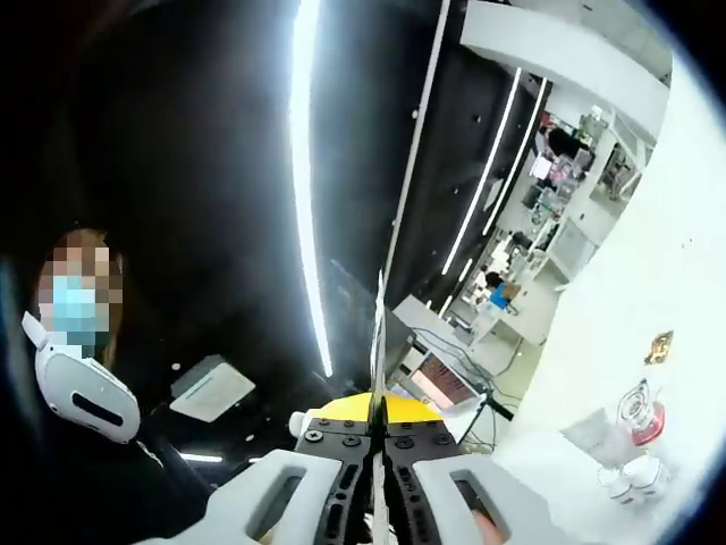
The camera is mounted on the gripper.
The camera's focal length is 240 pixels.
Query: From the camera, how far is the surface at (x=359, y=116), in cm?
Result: 184.6 cm
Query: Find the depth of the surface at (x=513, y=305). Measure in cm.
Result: 261.8 cm
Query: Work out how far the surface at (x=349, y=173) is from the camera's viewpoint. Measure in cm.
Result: 228.0 cm
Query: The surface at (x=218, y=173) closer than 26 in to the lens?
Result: Nope
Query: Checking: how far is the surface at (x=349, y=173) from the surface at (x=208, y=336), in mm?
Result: 2350 mm
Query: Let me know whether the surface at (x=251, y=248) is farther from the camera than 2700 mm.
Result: Nope
